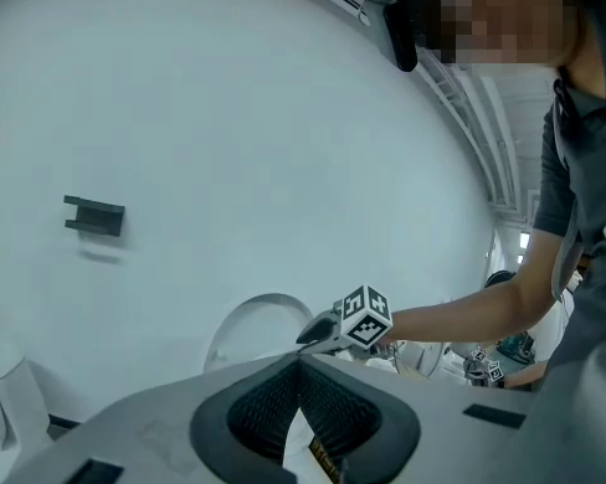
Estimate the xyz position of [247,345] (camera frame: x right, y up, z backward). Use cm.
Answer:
(-14.0, -26.3, -42.1)

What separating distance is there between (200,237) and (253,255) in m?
0.19

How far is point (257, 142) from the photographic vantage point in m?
0.61

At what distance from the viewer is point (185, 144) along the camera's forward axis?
0.50 metres

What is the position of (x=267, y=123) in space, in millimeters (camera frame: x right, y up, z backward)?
(-121, 429, -619)

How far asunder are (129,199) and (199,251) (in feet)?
0.90

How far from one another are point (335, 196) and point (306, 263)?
1.011 ft

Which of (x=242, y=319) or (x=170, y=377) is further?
(x=170, y=377)

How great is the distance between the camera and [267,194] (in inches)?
25.36

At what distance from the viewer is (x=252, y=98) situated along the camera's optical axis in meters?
0.58

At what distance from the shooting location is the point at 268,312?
465 mm

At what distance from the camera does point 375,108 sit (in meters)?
0.88

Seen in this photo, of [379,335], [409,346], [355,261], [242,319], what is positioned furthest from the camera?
[409,346]

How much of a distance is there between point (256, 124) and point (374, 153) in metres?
0.59

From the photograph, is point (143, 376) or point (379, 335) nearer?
point (379, 335)

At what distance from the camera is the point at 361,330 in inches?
10.95

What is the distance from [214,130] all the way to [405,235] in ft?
3.56

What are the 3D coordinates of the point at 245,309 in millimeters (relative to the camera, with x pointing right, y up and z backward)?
(-141, -164, -425)

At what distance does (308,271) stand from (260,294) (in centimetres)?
34.1

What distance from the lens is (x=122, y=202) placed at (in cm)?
42.5

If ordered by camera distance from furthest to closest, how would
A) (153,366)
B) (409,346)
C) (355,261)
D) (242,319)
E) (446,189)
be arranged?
(446,189)
(409,346)
(355,261)
(153,366)
(242,319)

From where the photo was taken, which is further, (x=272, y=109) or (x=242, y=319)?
(x=272, y=109)

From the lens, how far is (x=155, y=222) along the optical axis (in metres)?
0.48
